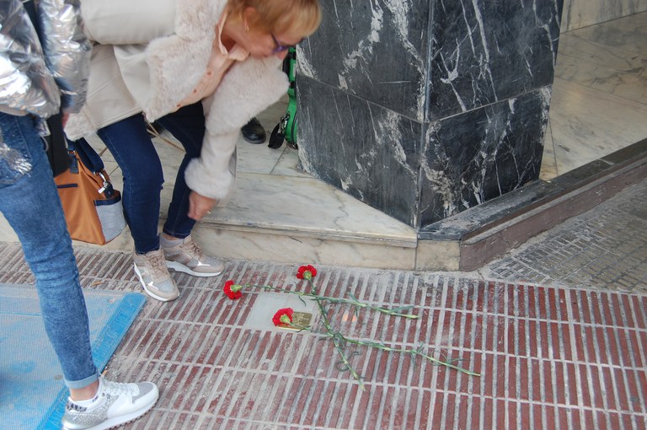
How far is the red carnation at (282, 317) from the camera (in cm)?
273.0
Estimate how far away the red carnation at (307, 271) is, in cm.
303.9
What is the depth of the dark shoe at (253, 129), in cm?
390.6
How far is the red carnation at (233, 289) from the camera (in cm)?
294.3
